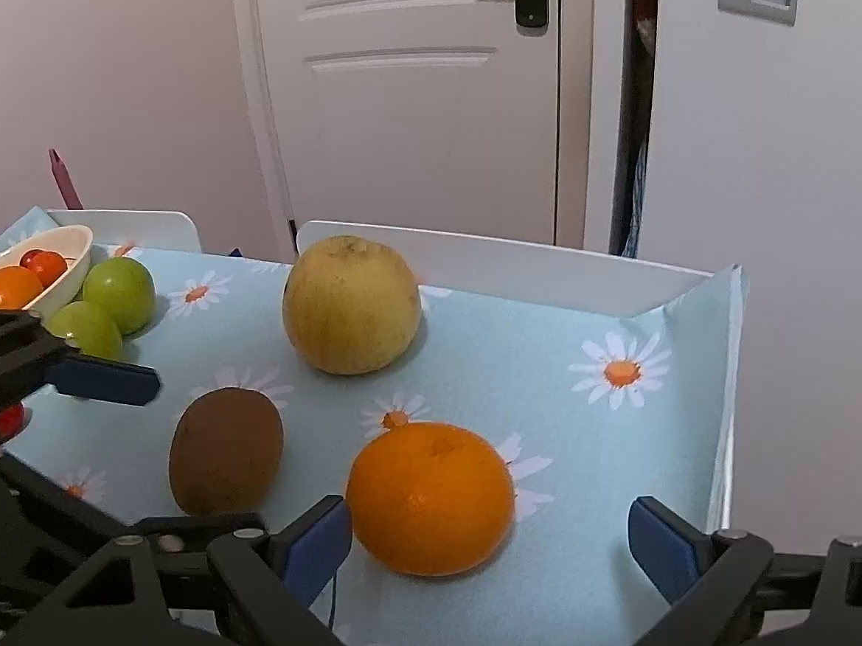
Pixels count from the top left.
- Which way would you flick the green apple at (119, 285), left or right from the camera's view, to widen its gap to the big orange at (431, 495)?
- Left.
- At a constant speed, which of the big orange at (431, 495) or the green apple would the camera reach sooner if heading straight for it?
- The big orange.
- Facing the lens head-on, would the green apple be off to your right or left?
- Right.
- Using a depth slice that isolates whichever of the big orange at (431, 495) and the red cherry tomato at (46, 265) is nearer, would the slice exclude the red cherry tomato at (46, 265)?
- Yes.
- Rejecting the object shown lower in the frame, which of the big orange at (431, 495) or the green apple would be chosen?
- The green apple.
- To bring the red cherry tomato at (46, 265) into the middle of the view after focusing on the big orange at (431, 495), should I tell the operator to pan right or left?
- Left.
